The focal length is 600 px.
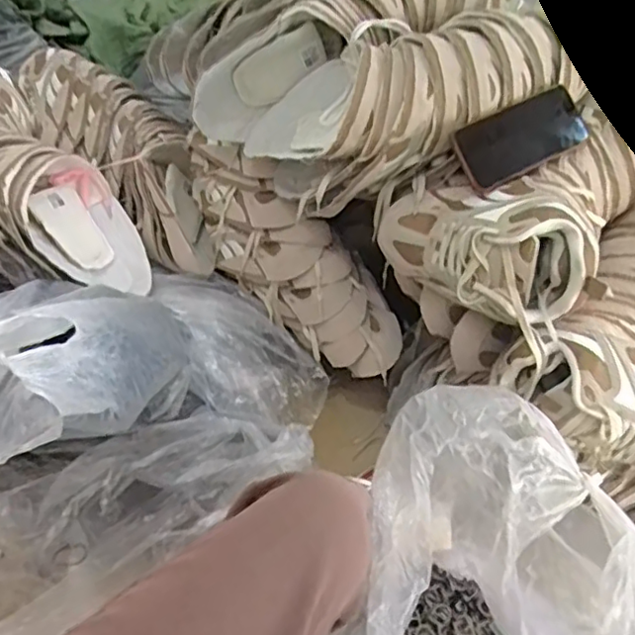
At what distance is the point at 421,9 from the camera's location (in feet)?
2.651

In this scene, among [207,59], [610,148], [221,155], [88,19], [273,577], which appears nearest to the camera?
[273,577]

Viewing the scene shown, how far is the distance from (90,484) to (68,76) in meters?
0.697

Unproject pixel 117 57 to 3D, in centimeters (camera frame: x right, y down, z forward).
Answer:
(-49.3, -63.9, 148.4)

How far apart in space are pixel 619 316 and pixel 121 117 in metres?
0.787

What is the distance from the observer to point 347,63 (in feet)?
2.563

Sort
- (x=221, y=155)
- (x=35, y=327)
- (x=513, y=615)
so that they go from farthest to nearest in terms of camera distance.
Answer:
(x=221, y=155)
(x=35, y=327)
(x=513, y=615)

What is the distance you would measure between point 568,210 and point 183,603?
1.625 feet

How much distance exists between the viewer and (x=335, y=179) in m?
0.726

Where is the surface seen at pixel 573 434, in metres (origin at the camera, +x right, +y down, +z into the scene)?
(0.263, 0.121, 0.622)

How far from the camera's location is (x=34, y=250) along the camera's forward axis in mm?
769

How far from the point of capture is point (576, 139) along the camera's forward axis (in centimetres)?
70.9

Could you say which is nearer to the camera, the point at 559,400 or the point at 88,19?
the point at 559,400

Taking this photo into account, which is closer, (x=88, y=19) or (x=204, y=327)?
(x=204, y=327)

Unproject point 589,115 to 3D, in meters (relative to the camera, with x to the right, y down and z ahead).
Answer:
(0.335, -0.249, 0.744)

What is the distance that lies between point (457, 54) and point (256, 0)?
31.3 centimetres

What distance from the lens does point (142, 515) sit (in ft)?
1.875

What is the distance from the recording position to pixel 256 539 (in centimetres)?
37.7

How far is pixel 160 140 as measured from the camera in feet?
3.106

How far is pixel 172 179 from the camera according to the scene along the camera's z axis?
957mm

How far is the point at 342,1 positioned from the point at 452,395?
21.14 inches

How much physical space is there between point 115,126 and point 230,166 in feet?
0.722

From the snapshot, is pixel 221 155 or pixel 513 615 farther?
pixel 221 155
